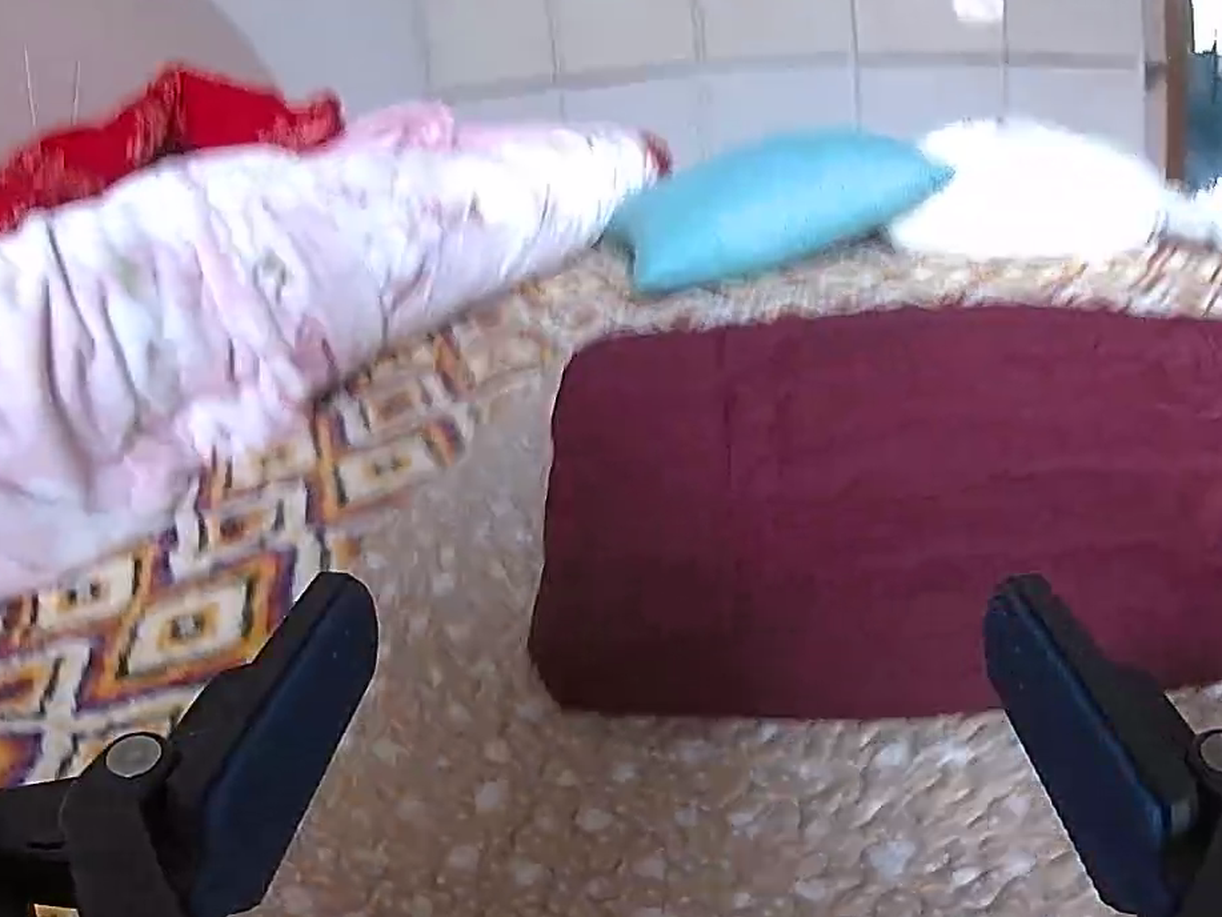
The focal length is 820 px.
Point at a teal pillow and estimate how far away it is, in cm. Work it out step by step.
Pixel: (758, 207)
Edge pixels: (630, 252), (918, 150)
Apparent size = √((918 − 630)² + (252 − 150)²) = 306 px
Real size ≈ 39.5 cm
Depth = focal length × real size ÷ apparent size = 820 × 39.5 ÷ 306 = 105.8 cm
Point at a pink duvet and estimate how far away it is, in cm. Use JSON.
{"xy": [4, 381], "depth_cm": 45.0}
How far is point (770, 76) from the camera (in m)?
2.20
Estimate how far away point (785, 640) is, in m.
0.34
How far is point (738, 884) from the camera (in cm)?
26.2
